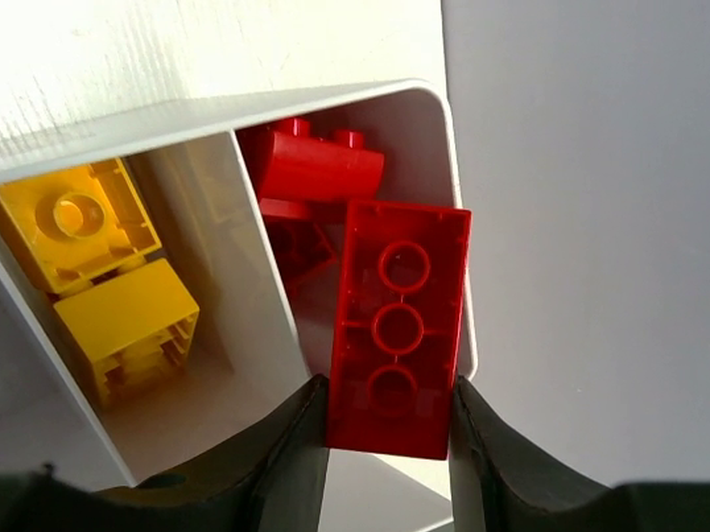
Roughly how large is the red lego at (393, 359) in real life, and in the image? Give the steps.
Real size ≈ 6.4 cm
Opposite edges: (384, 453), (410, 204)
Apparent size = sqrt((410 - 384)^2 + (453 - 204)^2) = 250 px
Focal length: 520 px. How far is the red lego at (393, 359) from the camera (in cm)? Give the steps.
Depth = focal length * real size / apparent size = 520 * 6.4 / 250 = 13.3 cm
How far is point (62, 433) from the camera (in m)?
0.177
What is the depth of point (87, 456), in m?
0.164
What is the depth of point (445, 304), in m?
0.134
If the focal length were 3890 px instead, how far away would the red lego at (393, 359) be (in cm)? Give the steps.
Depth = focal length * real size / apparent size = 3890 * 6.4 / 250 = 99.6 cm
